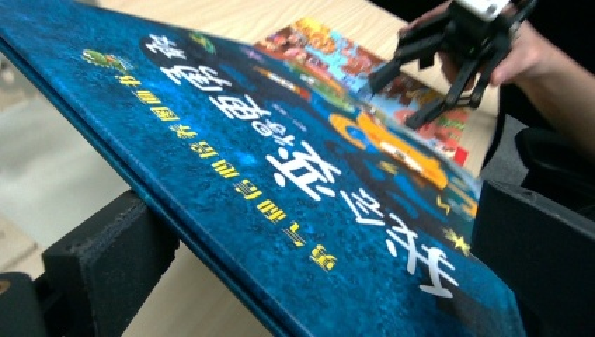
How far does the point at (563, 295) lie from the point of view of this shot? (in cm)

Close to 6.4cm.

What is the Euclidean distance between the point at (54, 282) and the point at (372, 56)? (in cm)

Approximately 41.5cm.

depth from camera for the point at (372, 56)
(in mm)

The camera is 404mm from the point at (372, 56).

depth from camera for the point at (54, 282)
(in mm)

Its depth is about 52mm.

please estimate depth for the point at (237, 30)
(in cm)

Estimated at 42.3cm.

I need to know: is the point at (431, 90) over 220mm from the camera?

yes

